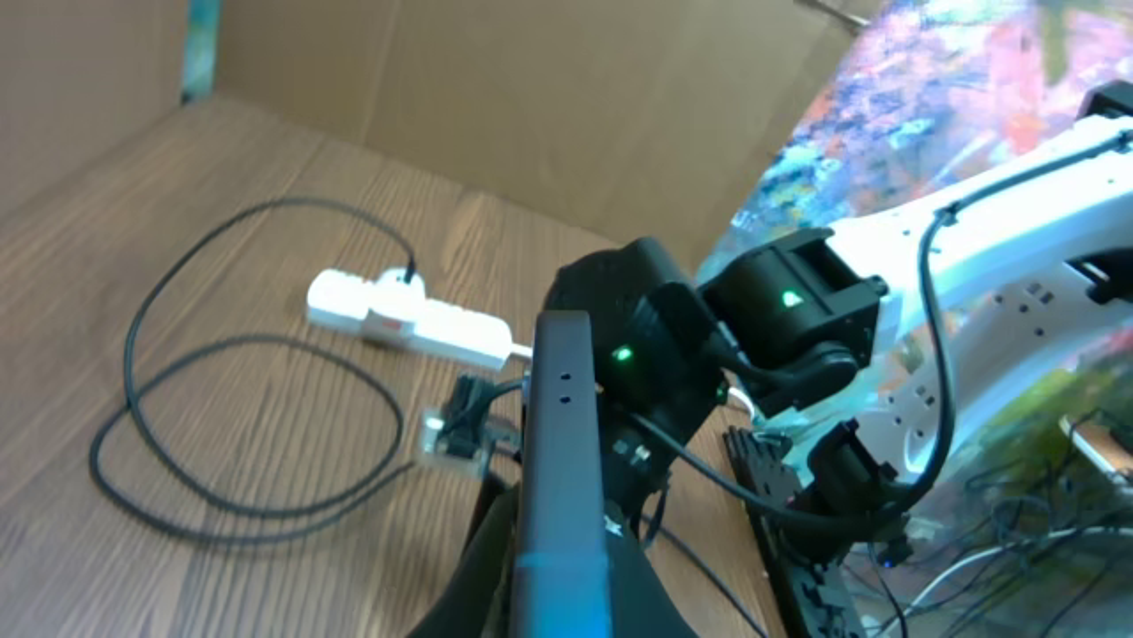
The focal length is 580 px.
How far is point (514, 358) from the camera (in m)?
0.639
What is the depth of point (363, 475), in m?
0.457
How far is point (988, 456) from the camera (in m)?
1.332
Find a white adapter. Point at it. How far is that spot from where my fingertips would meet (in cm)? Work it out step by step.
Where the fingertips would meet: at (562, 523), depth ≈ 9.5 cm
White adapter: at (383, 311), depth ≈ 53.9 cm
Forward = object depth − fingertip depth = 53.9 − 9.5 = 44.4 cm
Right of the fingertips ≈ -17.3 cm
Down from the fingertips ≈ -4.2 cm
Distance = √(forward² + right² + down²) = √(44.4² + (-17.3)² + (-4.2)²) = 47.8 cm
